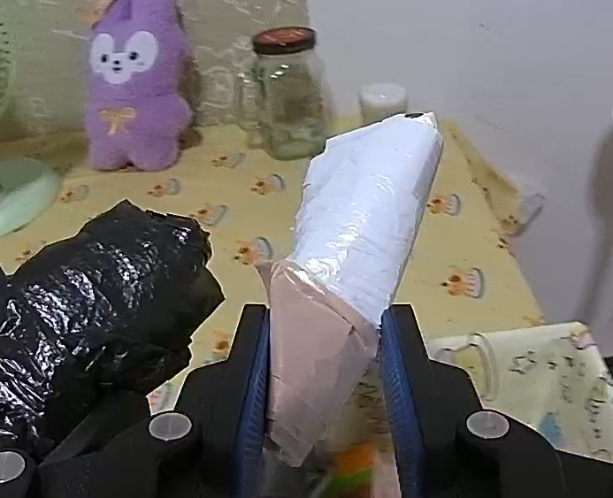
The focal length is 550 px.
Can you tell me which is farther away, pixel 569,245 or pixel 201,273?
pixel 569,245
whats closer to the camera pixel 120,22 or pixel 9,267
pixel 9,267
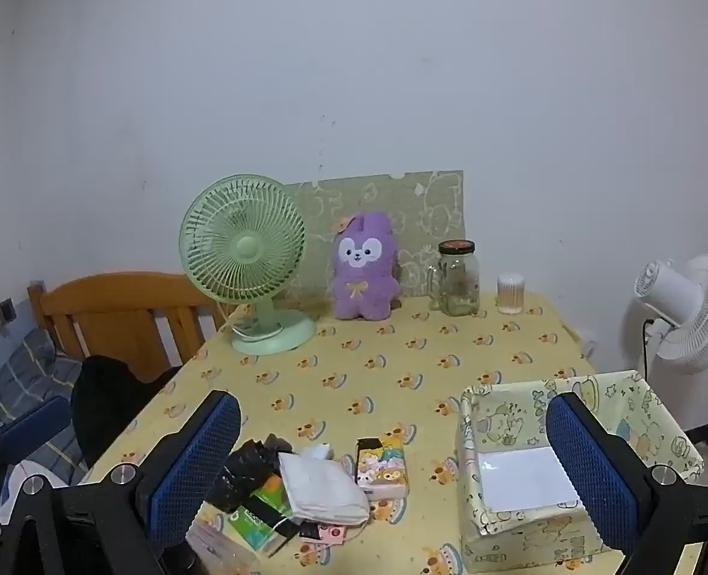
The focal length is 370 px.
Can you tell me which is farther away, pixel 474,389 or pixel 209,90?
pixel 209,90
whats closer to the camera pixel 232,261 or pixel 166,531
pixel 166,531
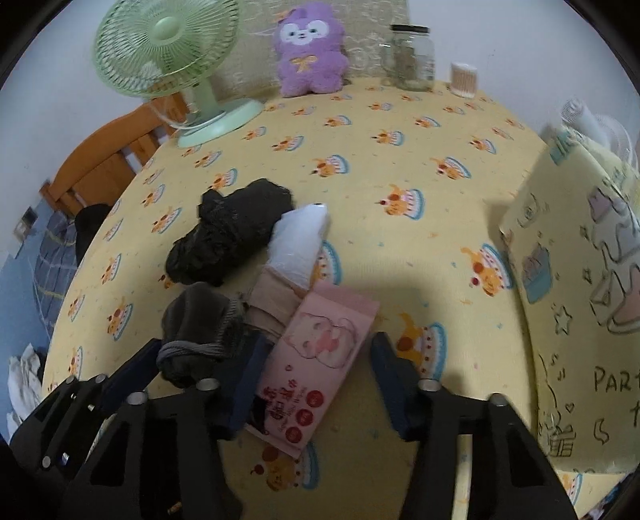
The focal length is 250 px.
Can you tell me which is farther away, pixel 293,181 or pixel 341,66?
pixel 341,66
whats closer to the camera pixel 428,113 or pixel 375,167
pixel 375,167
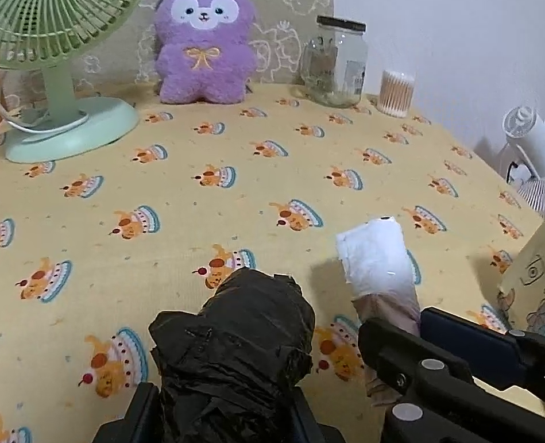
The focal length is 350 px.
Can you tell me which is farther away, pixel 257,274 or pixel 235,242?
pixel 235,242
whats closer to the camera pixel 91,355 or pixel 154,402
pixel 154,402
